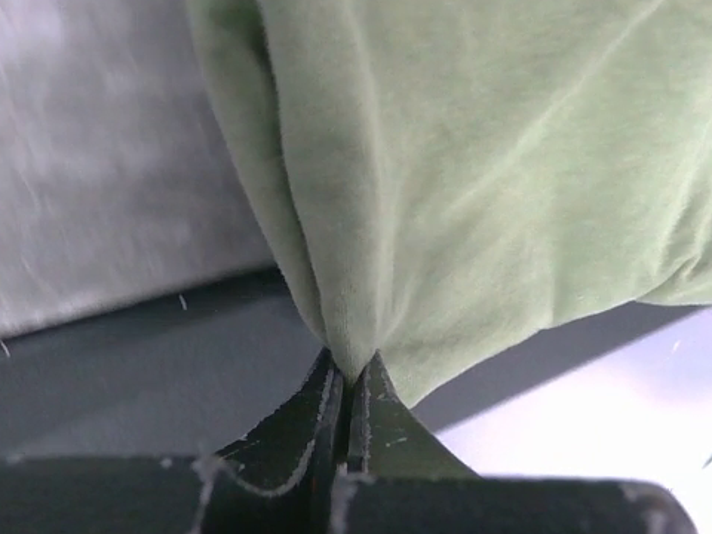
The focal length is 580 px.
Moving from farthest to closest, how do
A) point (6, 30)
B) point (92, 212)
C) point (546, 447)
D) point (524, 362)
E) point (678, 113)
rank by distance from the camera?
1. point (546, 447)
2. point (524, 362)
3. point (678, 113)
4. point (92, 212)
5. point (6, 30)

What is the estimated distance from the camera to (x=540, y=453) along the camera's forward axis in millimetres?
361

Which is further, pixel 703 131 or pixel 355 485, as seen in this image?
pixel 703 131

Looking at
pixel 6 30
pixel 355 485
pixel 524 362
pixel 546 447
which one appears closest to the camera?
pixel 355 485

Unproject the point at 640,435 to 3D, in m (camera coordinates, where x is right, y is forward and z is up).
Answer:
(0.234, 0.461, -0.139)

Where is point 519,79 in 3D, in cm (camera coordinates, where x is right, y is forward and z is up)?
(4.0, 14.0, 4.5)

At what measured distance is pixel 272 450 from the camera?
0.266 ft

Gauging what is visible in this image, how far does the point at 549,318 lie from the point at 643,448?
0.388 meters

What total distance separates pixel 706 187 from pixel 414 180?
0.108m

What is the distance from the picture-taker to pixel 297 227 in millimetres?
132

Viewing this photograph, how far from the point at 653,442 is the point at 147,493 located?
1.869 feet

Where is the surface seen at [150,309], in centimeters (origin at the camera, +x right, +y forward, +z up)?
(-5.3, 15.0, -1.1)

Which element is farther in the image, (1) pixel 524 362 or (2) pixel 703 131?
(1) pixel 524 362

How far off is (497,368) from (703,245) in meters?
0.100

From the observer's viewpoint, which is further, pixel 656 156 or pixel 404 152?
pixel 656 156

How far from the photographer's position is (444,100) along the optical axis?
13.7 centimetres

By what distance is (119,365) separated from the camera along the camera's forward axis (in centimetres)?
15.4

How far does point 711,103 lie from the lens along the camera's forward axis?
16.5 centimetres

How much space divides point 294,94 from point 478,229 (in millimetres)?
67

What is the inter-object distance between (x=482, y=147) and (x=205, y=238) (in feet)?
0.239

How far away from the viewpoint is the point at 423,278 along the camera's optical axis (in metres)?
0.159

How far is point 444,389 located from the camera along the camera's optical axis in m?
0.244

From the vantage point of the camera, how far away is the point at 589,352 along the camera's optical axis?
0.299 m
